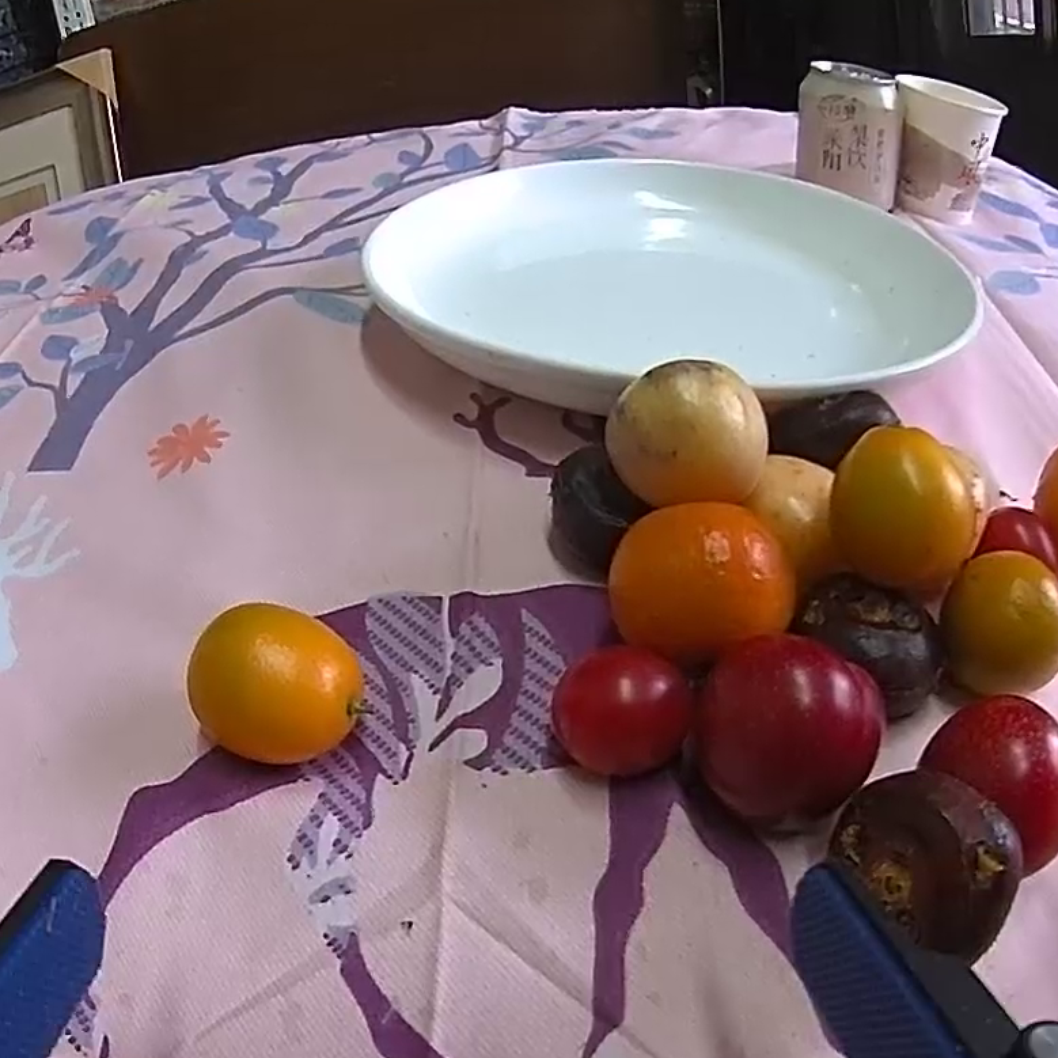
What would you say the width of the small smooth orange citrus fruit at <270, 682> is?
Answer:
around 1.6 inches
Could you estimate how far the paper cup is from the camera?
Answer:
around 13.9 inches
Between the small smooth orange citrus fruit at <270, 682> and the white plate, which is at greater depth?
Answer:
the white plate
